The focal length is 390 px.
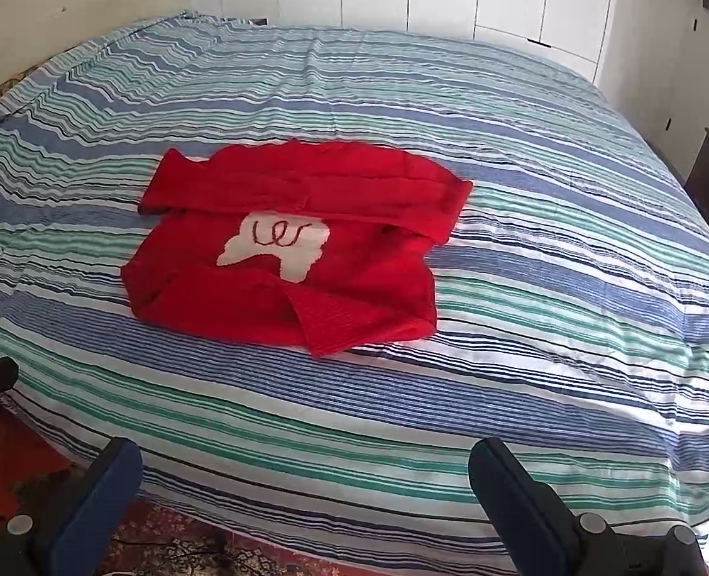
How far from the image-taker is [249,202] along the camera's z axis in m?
0.484

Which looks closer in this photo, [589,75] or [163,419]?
[163,419]

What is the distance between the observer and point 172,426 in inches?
10.55

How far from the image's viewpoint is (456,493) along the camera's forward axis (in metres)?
0.236

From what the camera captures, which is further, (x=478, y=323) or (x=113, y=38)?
(x=113, y=38)

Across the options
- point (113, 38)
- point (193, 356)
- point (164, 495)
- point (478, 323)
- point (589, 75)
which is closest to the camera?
point (164, 495)

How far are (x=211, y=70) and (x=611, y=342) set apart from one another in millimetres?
1149

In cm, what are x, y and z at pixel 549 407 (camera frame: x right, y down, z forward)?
(17.7, 10.0, 30.2)

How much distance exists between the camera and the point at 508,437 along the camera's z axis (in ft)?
0.914

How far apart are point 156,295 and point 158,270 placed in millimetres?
46

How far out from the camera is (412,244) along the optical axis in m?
0.425

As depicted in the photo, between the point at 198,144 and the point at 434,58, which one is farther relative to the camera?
the point at 434,58

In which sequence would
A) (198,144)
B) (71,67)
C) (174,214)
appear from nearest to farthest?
(174,214), (198,144), (71,67)

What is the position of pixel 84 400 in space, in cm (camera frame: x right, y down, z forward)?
(-24.4, 9.9, 27.8)

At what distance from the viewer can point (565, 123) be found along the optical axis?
784 millimetres

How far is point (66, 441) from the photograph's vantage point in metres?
0.258

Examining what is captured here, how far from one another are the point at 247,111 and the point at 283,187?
13.46 inches

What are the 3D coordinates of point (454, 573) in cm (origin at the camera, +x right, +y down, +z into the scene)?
(8.1, 20.1, 21.8)

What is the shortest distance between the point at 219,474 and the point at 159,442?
0.194 ft

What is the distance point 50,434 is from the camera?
0.262 metres

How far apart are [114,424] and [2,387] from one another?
0.158 m

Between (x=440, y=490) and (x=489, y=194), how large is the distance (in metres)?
0.418

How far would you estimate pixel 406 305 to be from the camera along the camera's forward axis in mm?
368
